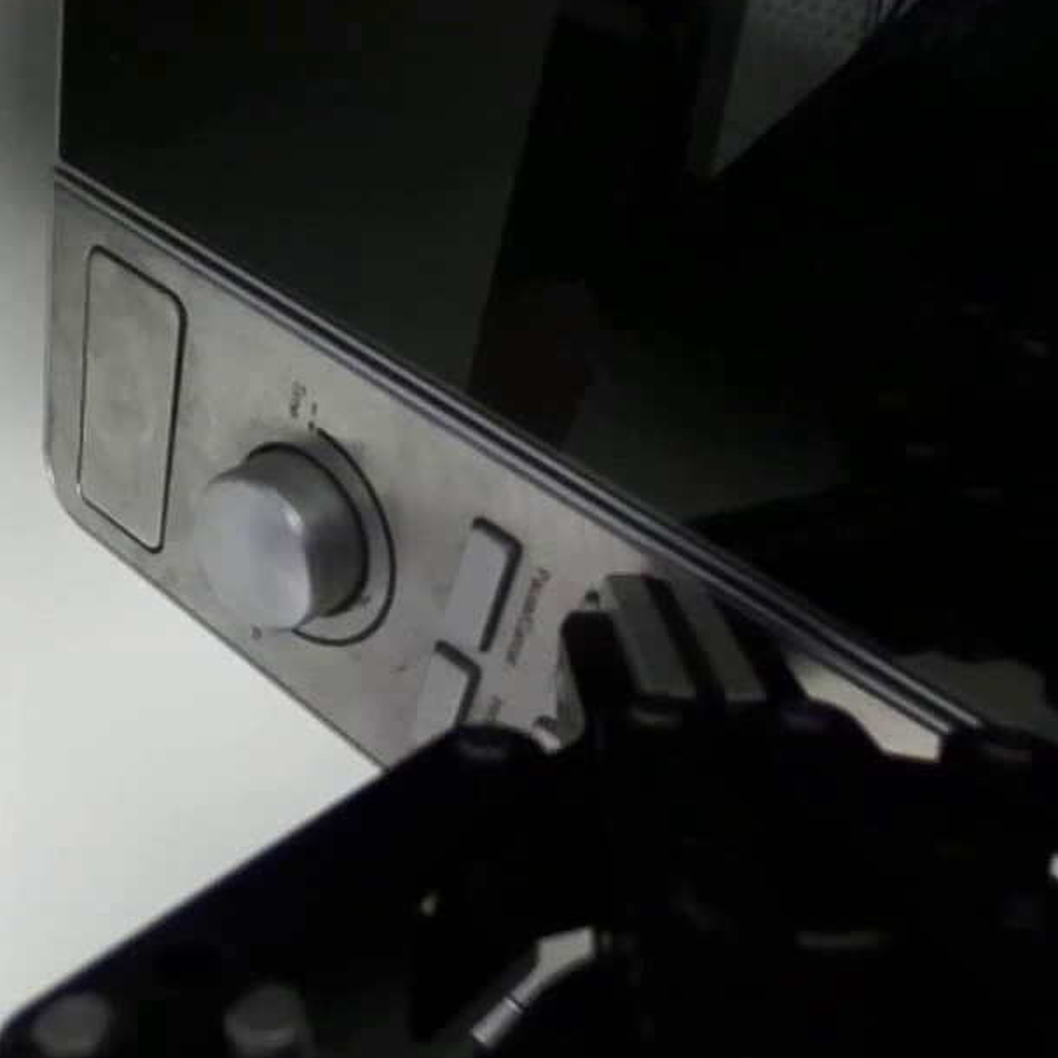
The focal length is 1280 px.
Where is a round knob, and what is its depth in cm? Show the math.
Pixel: (281, 540)
Endpoints: (237, 464), (335, 615)
Apparent span = √((335 − 237)² + (615 − 464)²) = 180 px
Physical span ≈ 3.1 cm
Distance from the camera = focal length × physical span / apparent span = 1280 × 3.1 / 180 = 22.0 cm
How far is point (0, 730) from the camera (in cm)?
33.9
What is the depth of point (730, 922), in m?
0.093
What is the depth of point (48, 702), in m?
0.350
